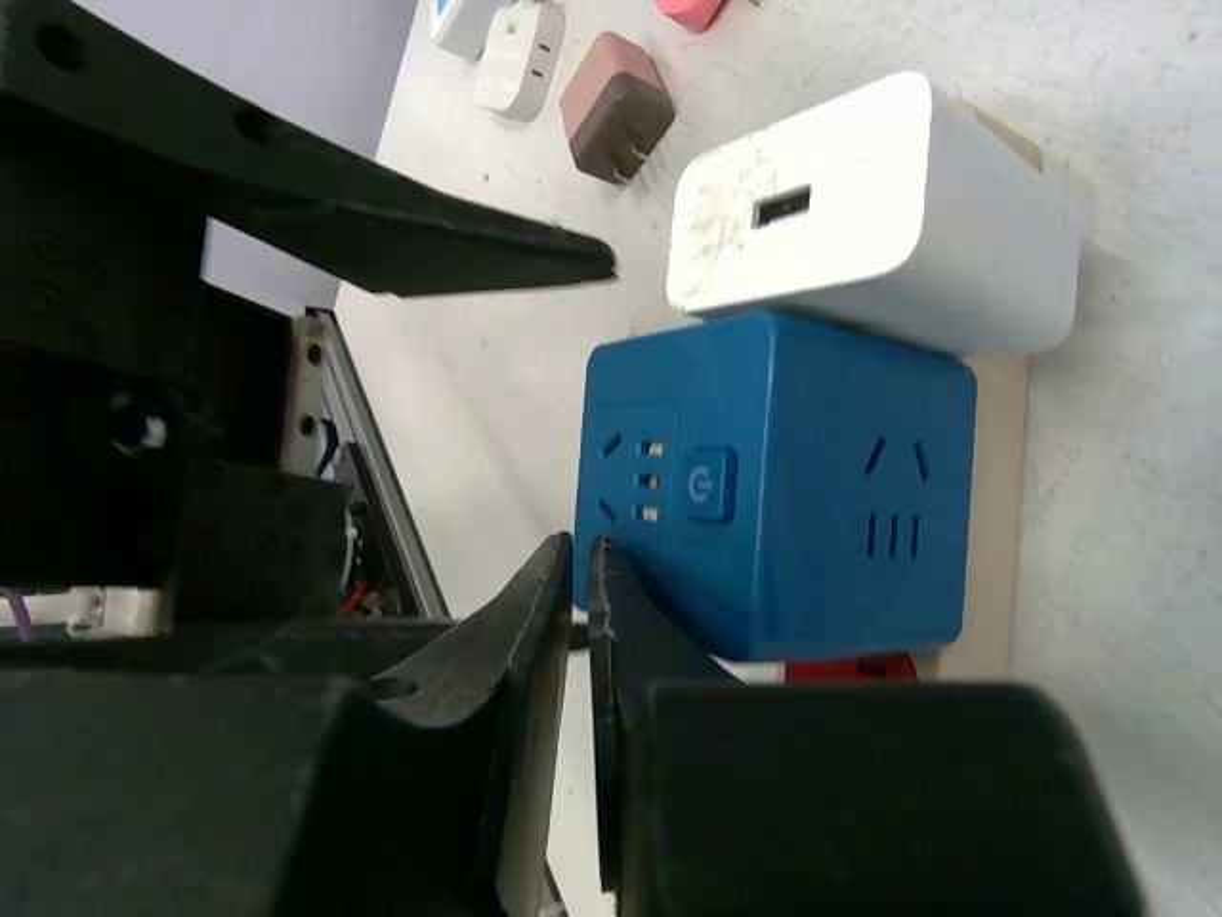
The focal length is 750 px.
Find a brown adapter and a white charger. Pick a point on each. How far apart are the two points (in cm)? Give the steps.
Brown adapter: at (617, 109), depth ≈ 29.4 cm
White charger: at (875, 211), depth ≈ 11.2 cm
Difference in the image plane ≈ 11.0 cm
Depth difference = 29.4 - 11.2 = 18.2 cm
Straight-line distance = √(difference in the image plane² + depth difference²) = √(11.0² + 18.2²) = 21.3 cm
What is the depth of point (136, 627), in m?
0.160
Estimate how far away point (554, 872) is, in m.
0.087
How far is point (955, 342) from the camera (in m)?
0.138
